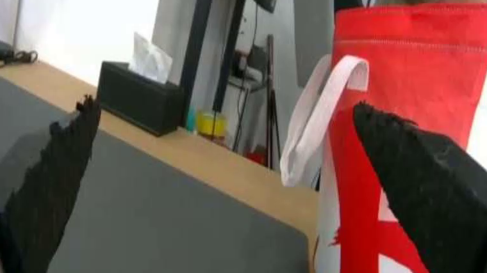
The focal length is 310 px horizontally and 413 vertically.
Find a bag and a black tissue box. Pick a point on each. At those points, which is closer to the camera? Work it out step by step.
Bag: pixel (437, 58), depth ≈ 23.5 cm
Black tissue box: pixel (146, 103), depth ≈ 78.9 cm
Depths: 23.5 < 78.9
Answer: bag
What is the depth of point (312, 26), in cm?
180.7
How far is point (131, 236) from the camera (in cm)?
41.5
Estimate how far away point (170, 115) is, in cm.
83.4
